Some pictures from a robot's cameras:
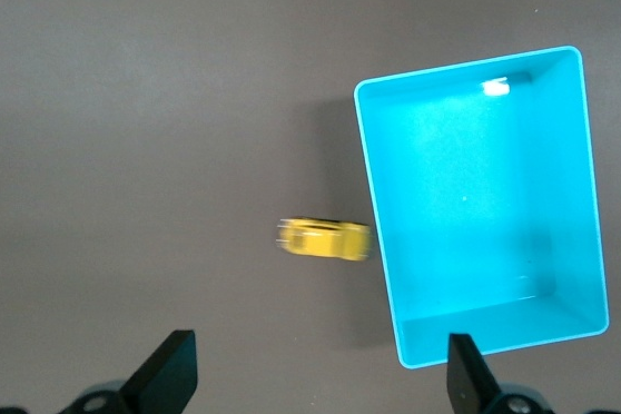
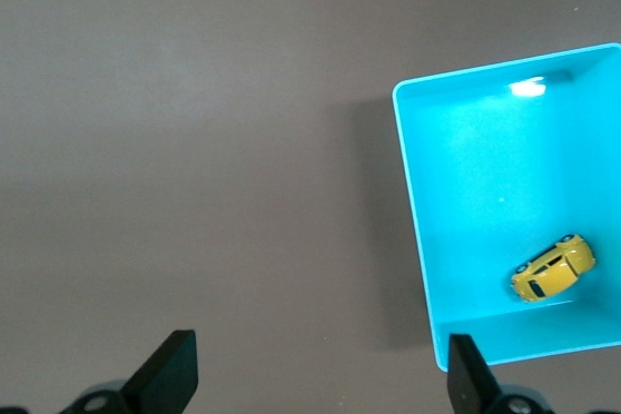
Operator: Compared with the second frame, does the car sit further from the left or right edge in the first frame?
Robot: right
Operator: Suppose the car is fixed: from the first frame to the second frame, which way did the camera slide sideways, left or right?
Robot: left
